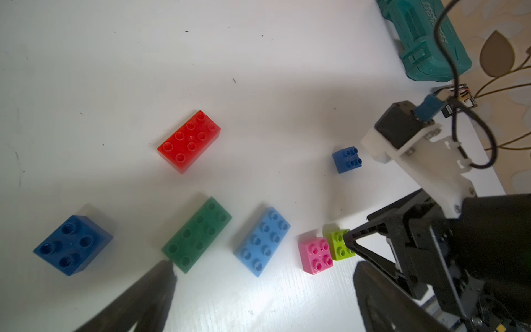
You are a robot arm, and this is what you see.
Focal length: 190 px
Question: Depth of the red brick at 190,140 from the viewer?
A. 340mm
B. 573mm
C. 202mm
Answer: C. 202mm

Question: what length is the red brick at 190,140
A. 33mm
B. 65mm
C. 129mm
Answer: B. 65mm

